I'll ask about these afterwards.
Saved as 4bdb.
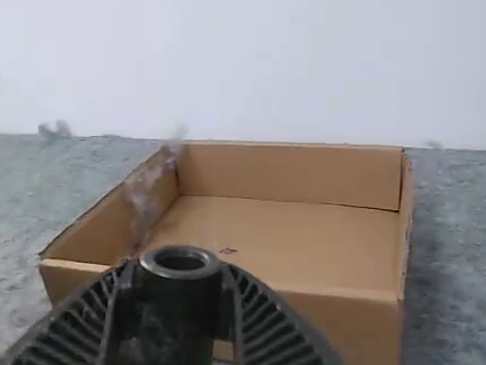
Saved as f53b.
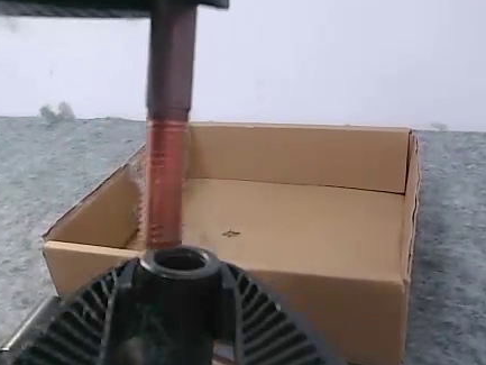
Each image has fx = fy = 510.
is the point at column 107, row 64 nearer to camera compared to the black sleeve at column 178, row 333 No
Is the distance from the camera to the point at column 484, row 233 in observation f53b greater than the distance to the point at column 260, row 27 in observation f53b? No
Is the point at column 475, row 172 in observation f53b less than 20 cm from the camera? No
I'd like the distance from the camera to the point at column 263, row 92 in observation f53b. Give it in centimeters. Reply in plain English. Close to 56.1 cm.
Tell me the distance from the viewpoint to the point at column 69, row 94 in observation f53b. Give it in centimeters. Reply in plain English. Estimated at 62.7 cm.
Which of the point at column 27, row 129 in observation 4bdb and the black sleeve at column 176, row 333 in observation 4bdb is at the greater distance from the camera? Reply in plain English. The point at column 27, row 129 in observation 4bdb, it's more distant.
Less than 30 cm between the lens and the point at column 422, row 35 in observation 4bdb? No
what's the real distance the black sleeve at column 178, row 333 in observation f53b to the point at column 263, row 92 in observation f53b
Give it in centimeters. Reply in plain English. Best guess: 46.5 cm.
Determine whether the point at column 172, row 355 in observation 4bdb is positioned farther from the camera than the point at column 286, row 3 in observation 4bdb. No
